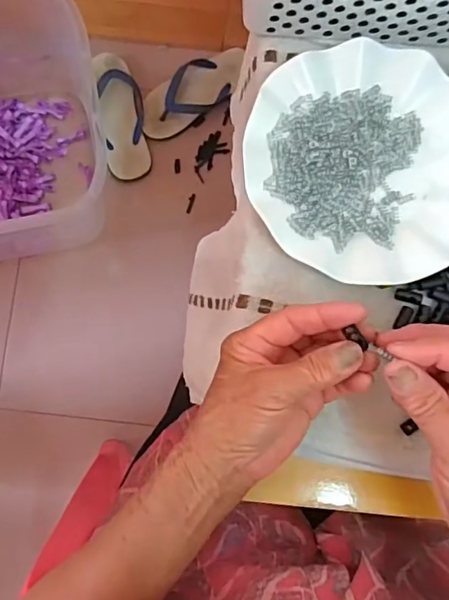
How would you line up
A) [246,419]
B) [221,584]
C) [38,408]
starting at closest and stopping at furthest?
[246,419], [221,584], [38,408]

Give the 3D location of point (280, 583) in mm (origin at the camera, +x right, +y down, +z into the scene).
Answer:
(36, 186, 345)

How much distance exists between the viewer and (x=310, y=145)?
0.392 meters

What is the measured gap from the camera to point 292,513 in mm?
423

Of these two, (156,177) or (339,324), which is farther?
(156,177)

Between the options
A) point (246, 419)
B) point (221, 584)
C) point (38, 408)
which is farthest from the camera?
point (38, 408)

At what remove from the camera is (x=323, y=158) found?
15.44 inches

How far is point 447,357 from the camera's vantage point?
293 mm

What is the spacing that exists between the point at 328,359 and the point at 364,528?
0.624 feet

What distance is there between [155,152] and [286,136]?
1.806 ft

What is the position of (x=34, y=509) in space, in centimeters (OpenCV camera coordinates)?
(-30.4, 33.2, 79.5)

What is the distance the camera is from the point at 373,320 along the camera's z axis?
39.7cm

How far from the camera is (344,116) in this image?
40.3 centimetres

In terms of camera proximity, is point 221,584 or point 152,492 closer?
point 152,492

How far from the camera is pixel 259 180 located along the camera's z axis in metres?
0.380

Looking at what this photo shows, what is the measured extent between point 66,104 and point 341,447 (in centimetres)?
76.9

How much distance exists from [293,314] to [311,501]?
7.19 inches

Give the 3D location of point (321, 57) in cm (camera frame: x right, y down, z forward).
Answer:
(7.3, -18.6, 39.9)

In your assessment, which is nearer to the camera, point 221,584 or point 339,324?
point 339,324

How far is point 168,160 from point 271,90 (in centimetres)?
53.5

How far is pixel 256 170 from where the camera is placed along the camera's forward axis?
381 mm

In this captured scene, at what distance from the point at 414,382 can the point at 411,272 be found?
0.107 metres

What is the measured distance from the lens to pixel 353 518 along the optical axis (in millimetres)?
429
